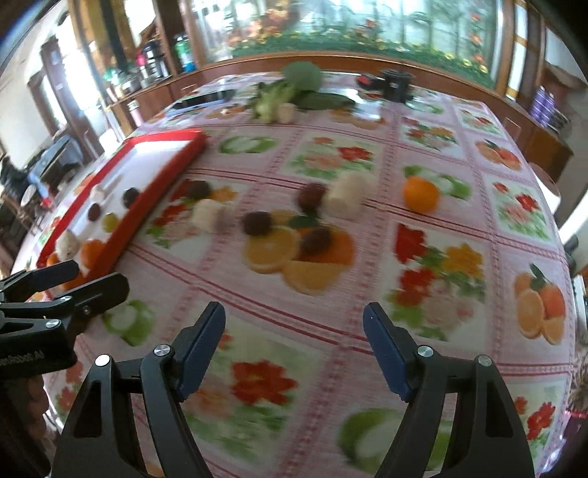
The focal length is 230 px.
<question>For the orange near <421, 195> to be kept by the crop, which half of the frame should be trimmed off, left or right?</question>
<answer>left</answer>
<question>Suppose something hits the dark round fruit near <256, 223> on the side opposite the orange near <421, 195>. Does the dark round fruit near <256, 223> move right or left in the image?</question>
<answer>right</answer>
<question>Imagine arms parked at each side of the frame. Which arm, left or right, would need to stretch less to reach the tray near <178, 156>?</question>
<answer>left</answer>
